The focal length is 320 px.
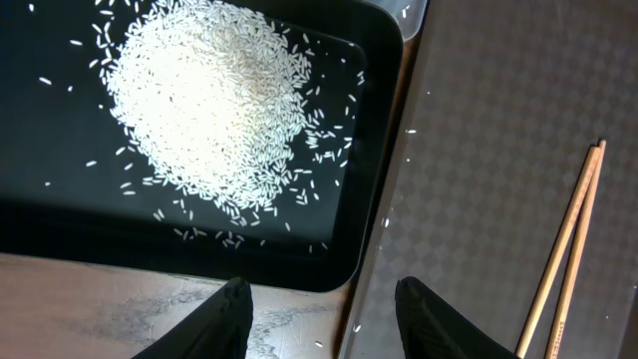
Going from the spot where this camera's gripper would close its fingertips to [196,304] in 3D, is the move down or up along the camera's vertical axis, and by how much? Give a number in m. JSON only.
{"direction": "down", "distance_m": 0.058}

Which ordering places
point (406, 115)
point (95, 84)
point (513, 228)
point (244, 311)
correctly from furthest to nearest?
point (513, 228) → point (406, 115) → point (95, 84) → point (244, 311)

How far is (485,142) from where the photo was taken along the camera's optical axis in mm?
270

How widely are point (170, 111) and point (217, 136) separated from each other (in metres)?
0.035

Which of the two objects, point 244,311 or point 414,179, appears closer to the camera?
point 244,311

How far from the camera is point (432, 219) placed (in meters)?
0.265

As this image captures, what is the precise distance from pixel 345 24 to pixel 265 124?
8.9 cm

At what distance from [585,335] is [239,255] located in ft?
1.089

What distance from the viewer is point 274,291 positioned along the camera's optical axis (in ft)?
0.812

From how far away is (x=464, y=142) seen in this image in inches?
10.46

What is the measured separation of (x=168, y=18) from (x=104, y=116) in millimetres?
78

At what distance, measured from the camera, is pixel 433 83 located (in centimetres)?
25.6

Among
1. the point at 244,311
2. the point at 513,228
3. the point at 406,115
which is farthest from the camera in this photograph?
the point at 513,228

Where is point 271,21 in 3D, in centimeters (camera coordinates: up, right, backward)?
(11.3, -3.5, -22.9)

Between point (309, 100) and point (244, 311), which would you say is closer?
point (244, 311)

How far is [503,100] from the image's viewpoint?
0.271 meters

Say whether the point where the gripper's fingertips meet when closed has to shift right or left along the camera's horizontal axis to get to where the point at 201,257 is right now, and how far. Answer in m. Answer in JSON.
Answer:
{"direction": "left", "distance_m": 0.081}

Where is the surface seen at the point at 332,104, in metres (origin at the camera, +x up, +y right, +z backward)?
(0.057, 0.008, -0.242)

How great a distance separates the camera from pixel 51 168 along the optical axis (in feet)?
0.683

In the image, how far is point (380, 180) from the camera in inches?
9.94

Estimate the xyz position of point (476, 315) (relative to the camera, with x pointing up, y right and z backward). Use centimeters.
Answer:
(-11.8, 13.5, -28.0)

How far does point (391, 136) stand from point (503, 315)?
192mm

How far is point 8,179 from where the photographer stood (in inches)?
8.04

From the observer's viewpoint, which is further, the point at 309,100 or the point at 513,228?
the point at 513,228

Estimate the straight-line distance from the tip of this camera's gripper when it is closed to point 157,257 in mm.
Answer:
150

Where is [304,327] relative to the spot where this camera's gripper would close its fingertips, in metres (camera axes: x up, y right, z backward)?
(-0.083, -0.012, -0.160)
